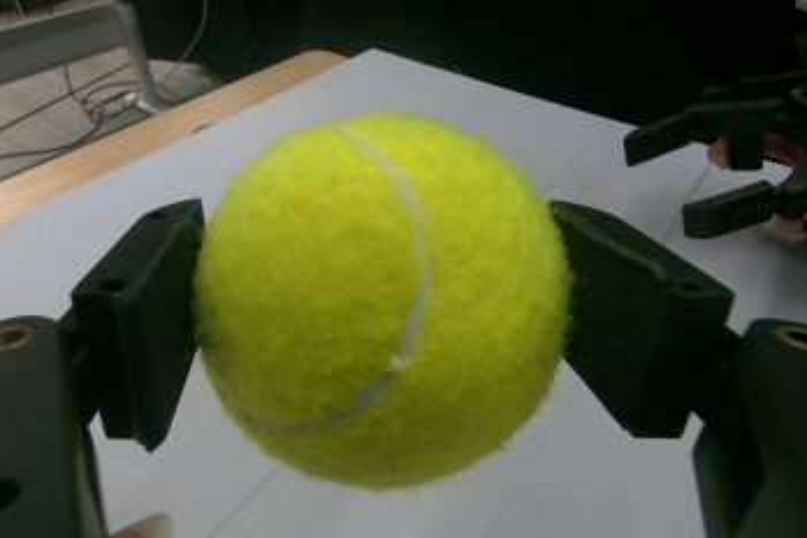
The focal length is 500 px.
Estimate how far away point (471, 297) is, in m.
0.079
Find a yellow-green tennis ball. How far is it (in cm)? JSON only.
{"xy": [383, 277], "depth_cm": 7.7}
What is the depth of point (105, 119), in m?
1.941
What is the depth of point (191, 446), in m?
0.245
